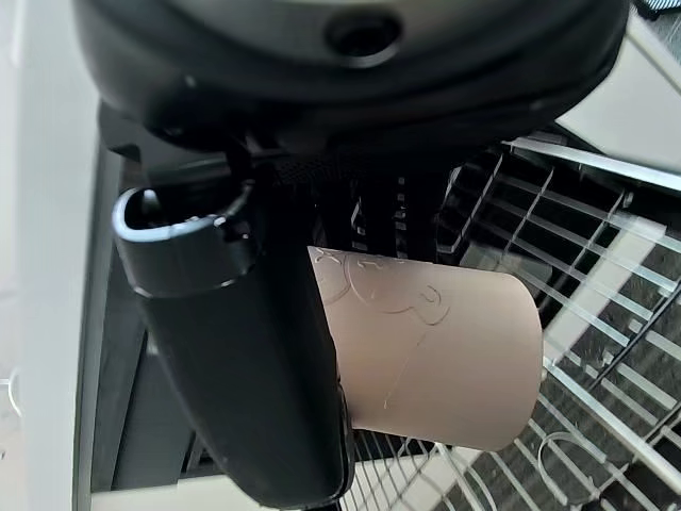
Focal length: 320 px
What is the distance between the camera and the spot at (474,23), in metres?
Estimated at 0.045 metres.
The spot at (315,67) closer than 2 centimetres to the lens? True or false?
False.
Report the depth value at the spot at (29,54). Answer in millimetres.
Looks like 157 millimetres.
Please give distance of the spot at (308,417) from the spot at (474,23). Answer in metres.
That's roughly 0.079 metres.
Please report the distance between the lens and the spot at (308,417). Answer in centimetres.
Roughly 7.4 centimetres.
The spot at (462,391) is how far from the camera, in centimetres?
10.7 centimetres, roughly.
